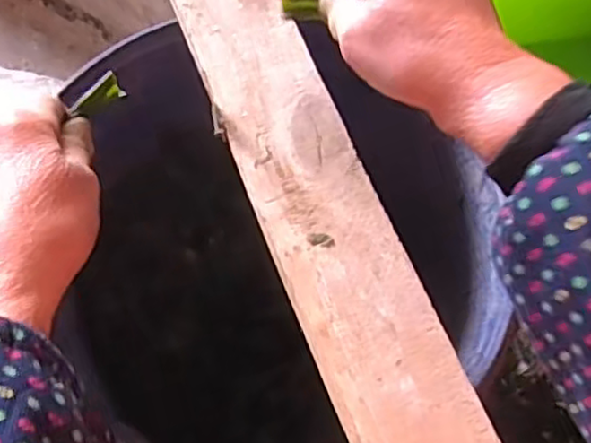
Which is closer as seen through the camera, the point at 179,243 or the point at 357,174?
the point at 357,174

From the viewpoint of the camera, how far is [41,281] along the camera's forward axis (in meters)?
0.280

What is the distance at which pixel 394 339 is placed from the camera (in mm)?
323

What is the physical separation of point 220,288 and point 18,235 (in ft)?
0.777

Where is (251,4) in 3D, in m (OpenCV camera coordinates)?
(-0.025, -0.126, 0.403)

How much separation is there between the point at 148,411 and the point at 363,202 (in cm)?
28.1

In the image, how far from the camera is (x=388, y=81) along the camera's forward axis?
29.3 centimetres

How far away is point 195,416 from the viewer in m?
0.535

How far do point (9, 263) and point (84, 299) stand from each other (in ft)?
0.782

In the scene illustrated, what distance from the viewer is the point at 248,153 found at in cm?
36.5

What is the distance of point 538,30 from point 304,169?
0.351 meters

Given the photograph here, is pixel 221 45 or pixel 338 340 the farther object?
pixel 221 45

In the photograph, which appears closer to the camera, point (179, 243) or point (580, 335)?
point (580, 335)

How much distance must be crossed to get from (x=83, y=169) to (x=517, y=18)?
0.437 meters

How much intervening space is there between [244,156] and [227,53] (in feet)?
0.214

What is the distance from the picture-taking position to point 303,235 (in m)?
0.345

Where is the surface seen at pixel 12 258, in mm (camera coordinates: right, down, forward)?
(-111, 15, 276)

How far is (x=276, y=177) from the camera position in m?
0.358

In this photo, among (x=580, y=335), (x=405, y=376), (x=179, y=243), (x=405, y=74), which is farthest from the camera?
(x=179, y=243)

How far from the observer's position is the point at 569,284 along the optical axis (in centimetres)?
22.6

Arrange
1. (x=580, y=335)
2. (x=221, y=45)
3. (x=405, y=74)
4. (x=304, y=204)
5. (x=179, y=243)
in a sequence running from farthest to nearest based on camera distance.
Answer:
(x=179, y=243)
(x=221, y=45)
(x=304, y=204)
(x=405, y=74)
(x=580, y=335)

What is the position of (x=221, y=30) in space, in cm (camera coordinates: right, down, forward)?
(-4.2, -10.9, 39.5)

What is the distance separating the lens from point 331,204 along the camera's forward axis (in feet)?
1.151
